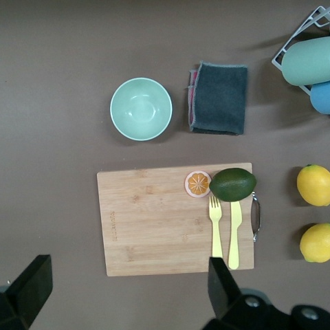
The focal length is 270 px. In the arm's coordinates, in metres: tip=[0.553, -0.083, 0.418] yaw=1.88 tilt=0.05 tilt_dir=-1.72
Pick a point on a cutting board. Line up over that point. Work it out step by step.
Cutting board: at (173, 220)
Where the gripper would land: (152, 176)
Offset right in the picture ~ 0.042 m
Offset up in the picture ~ -0.096 m
Picture right, in the arm's axes = (cos(yaw), sin(yaw)) = (cos(1.88), sin(1.88)) = (-0.304, 0.953)
Picture up, in the arm's axes = (-sin(yaw), cos(yaw)) = (-0.953, -0.304)
Move = offset right * picture right + offset up * picture up = 0.042 * (-0.304, 0.953) + (-0.096) * (-0.953, -0.304) = (0.079, 0.069) m
New position = tip + move = (0.553, -0.083) + (0.079, 0.069) = (0.632, -0.014) m
Distance to move = sqrt(0.079**2 + 0.069**2) = 0.105 m
Lined up before moving (within 0.02 m)? 0.105 >= 0.02, so no
